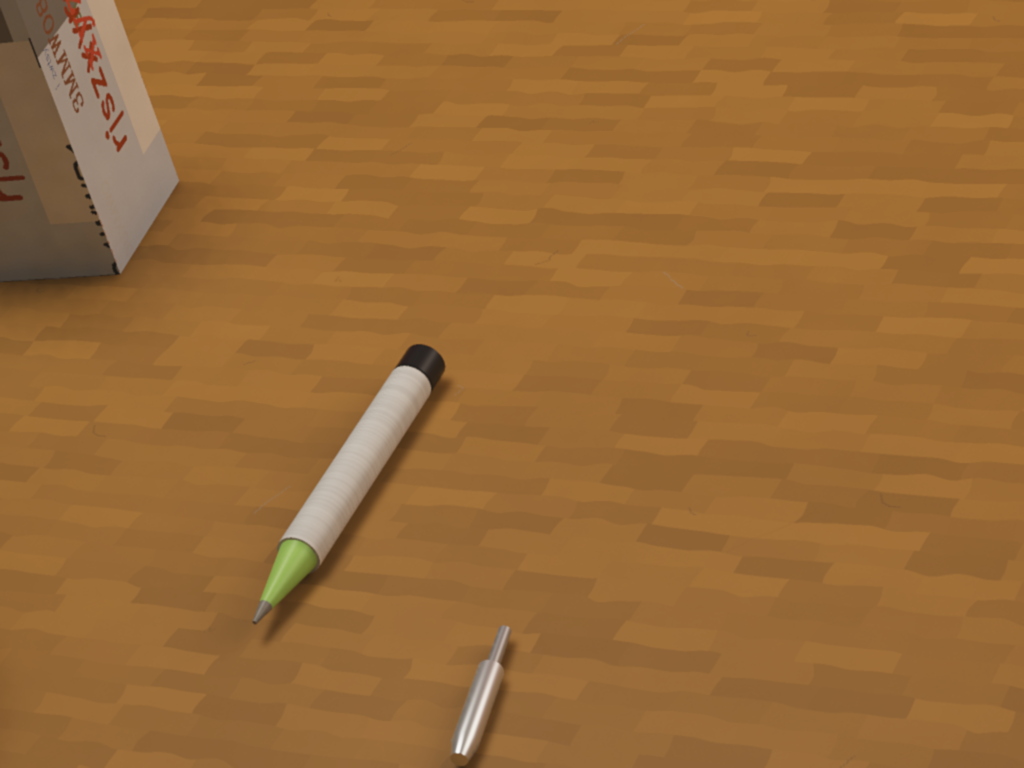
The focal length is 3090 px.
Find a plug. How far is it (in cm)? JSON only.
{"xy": [479, 701], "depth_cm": 87.9}
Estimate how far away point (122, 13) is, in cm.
133.0
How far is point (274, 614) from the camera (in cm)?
94.9
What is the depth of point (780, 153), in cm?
109.8
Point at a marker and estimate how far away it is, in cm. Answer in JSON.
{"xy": [352, 473], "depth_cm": 97.8}
